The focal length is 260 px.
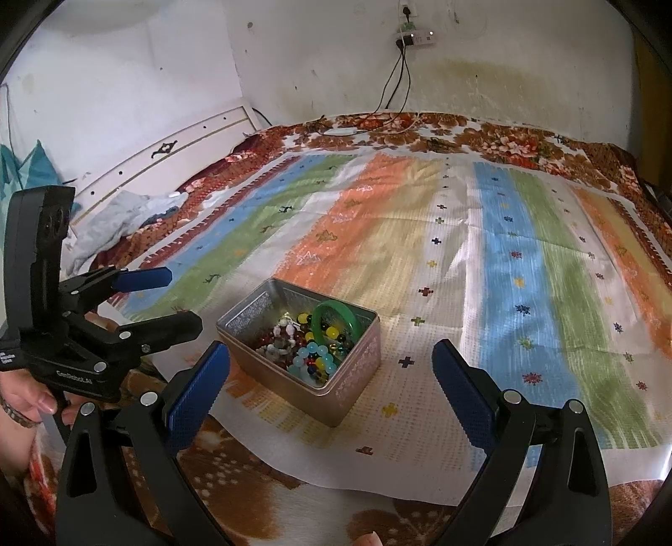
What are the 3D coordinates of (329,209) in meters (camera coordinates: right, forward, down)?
(-0.011, 0.543, -0.142)

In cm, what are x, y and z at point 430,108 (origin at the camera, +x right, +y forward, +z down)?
(42.5, 91.7, -74.1)

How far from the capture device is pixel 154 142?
81.1 cm

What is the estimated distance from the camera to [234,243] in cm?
49.6

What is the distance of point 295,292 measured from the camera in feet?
0.931

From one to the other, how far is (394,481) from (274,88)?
1.567 metres

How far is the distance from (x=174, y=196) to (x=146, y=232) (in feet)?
0.715

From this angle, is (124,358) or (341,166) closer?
(124,358)

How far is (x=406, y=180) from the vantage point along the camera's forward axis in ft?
1.991

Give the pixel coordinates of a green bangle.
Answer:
(332, 321)

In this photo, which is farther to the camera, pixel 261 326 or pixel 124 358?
pixel 261 326

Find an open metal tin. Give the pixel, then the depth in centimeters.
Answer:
(357,378), 21.2 centimeters

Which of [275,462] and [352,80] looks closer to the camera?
[275,462]

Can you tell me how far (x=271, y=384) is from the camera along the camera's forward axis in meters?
0.228

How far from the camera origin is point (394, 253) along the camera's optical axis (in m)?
0.398

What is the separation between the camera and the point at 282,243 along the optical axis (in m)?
0.466

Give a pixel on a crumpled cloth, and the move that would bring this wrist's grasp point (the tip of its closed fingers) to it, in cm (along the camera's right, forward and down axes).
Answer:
[118,223], offset (-70.0, 47.3, -20.5)

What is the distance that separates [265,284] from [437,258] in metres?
0.254

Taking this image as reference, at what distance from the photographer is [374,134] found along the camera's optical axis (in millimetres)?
939

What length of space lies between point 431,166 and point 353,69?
71.7cm
